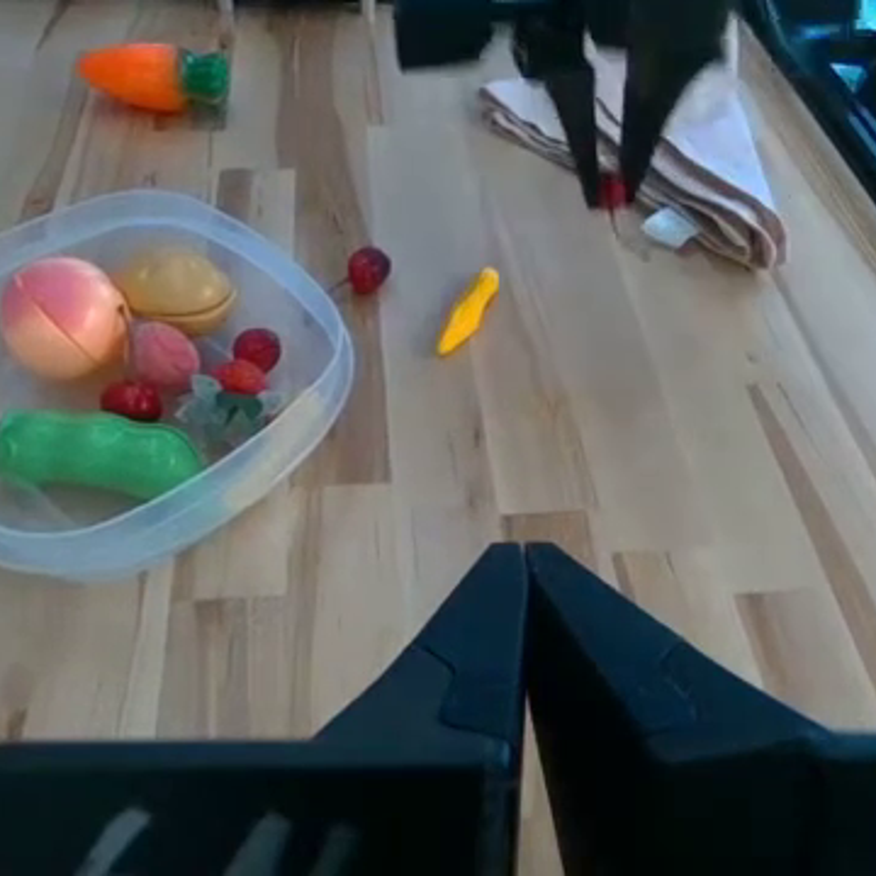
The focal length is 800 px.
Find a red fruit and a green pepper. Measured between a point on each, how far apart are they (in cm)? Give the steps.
Red fruit: at (130, 400), depth ≈ 31.8 cm
Green pepper: at (103, 451), depth ≈ 29.6 cm
Gap in the image plane ≈ 2.0 cm
Depth gap = 31.8 - 29.6 = 2.2 cm
Distance = √(gap in the image plane² + depth gap²) = √(2.0² + 2.2²) = 3.0 cm
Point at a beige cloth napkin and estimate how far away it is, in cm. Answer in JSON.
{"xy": [709, 183], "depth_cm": 45.1}
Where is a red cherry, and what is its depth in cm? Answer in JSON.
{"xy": [237, 375], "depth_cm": 32.0}
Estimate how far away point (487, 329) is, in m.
0.396
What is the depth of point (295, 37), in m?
0.560
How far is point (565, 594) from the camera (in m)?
0.087
